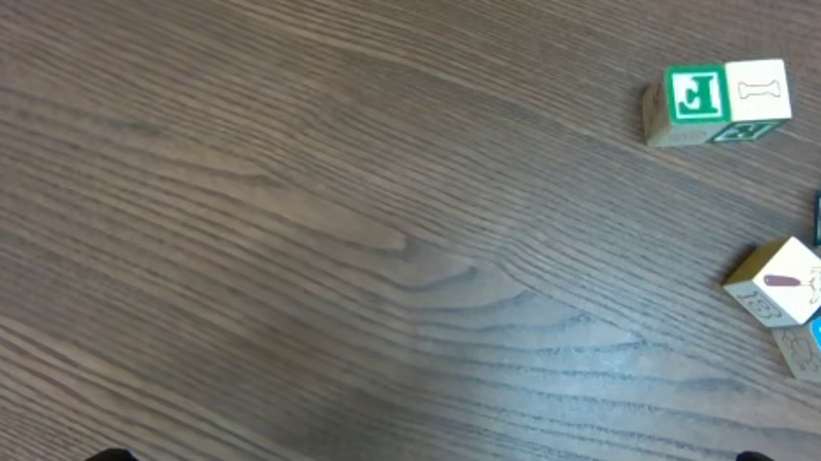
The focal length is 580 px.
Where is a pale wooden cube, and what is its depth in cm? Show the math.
Position in the image: (783, 281)
Edge pixels: (754, 314), (810, 252)
Size in the image = √((810 − 754)² + (314 − 252)²) = 84 px
True size ≈ 3.8 cm
Distance = focal length × true size ÷ size in the image = 580 × 3.8 ÷ 84 = 26.2 cm
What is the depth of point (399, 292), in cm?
29.6
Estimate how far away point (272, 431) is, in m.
0.29
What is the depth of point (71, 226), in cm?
30.3
